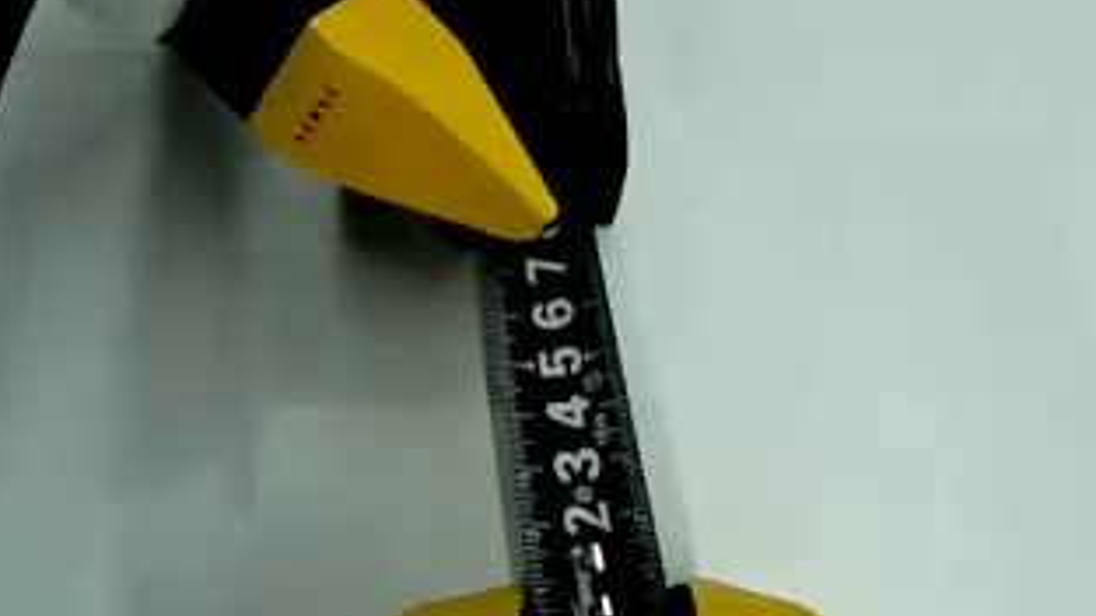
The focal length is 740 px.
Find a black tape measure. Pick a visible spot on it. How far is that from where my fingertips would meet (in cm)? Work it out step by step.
Where the fingertips would meet: at (634, 553), depth ≈ 12.5 cm
Black tape measure: at (579, 509), depth ≈ 11.3 cm
Ahead = object depth - fingertip depth = 11.3 - 12.5 = -1.2 cm
Right of the fingertips ≈ -0.9 cm
Down from the fingertips ≈ -1.4 cm
Distance = √(ahead² + right² + down²) = √((-1.2)² + (-0.9)² + (-1.4)²) = 2.1 cm
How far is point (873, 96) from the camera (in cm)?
16.5
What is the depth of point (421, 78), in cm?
10.7
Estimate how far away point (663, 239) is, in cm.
15.3
